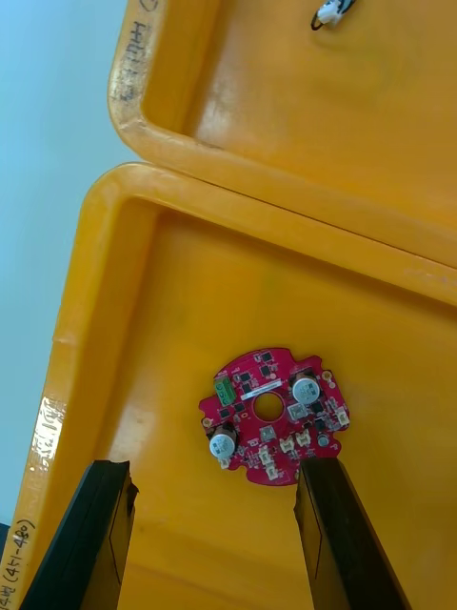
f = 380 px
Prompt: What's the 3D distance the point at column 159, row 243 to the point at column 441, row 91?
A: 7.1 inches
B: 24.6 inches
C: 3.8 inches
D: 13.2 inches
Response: A: 7.1 inches

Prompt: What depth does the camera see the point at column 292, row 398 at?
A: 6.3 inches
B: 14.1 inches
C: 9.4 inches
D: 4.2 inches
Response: C: 9.4 inches

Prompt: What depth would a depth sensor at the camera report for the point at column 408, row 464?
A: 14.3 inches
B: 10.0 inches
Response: B: 10.0 inches

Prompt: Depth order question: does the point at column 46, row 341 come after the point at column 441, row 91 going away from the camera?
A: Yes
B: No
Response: A: Yes

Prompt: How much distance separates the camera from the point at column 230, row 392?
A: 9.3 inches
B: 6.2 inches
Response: A: 9.3 inches

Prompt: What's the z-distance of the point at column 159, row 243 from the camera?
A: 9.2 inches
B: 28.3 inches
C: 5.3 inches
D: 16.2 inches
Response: A: 9.2 inches

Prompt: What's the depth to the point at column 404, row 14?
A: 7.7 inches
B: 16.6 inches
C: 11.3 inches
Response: A: 7.7 inches

